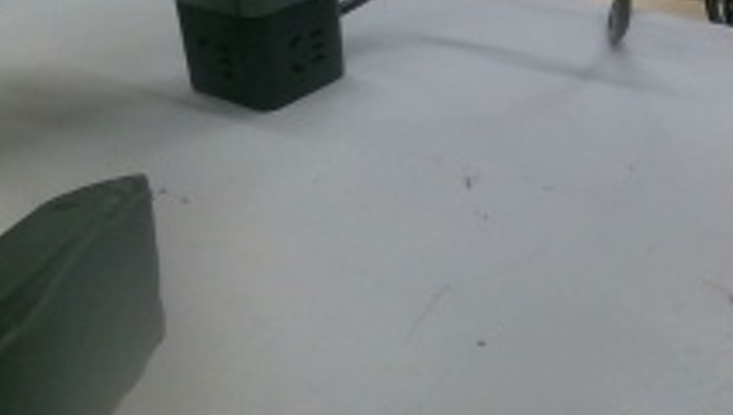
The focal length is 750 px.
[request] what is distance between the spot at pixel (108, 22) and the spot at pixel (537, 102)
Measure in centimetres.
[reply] 27.7
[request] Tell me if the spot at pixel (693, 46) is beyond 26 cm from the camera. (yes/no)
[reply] Yes.
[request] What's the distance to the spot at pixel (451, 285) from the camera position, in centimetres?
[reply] 23.4
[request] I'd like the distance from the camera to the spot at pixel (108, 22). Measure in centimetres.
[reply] 46.8
